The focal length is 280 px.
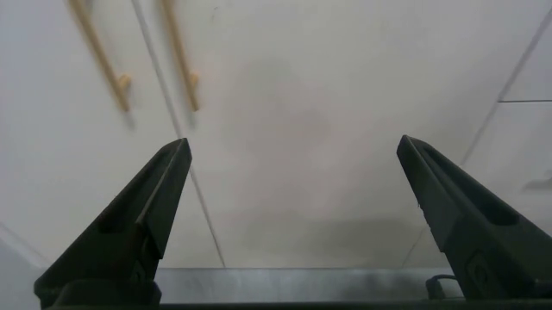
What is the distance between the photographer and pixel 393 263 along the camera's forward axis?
0.656 meters

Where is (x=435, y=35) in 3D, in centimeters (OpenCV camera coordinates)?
(16.4, -12.6, 28.3)

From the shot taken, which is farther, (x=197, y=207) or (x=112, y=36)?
(x=197, y=207)

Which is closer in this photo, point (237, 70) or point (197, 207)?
point (237, 70)

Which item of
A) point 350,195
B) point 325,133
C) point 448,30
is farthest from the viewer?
point 350,195

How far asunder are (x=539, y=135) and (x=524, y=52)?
155mm

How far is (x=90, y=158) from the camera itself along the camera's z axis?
1.327 feet

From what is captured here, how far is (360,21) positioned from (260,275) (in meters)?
0.686

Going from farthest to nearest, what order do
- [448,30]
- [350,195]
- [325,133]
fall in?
[350,195] → [325,133] → [448,30]

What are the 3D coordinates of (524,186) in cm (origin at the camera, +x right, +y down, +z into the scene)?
(41.9, 4.6, 46.3)

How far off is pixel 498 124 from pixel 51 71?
550 millimetres

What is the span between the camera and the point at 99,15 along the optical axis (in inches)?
10.54

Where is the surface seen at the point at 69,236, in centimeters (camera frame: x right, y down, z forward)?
(-41.2, 15.5, 55.2)

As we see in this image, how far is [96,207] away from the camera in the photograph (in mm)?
487

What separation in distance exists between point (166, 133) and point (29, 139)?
188mm

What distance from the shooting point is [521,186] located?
462mm

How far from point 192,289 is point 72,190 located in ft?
1.421

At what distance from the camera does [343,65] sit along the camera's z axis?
1.005ft

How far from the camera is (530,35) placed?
0.935 feet

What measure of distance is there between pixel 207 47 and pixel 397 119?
0.246 m

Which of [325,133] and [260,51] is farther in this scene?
[325,133]

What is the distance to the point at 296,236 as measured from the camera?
0.564m

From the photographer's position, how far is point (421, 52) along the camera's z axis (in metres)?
0.296
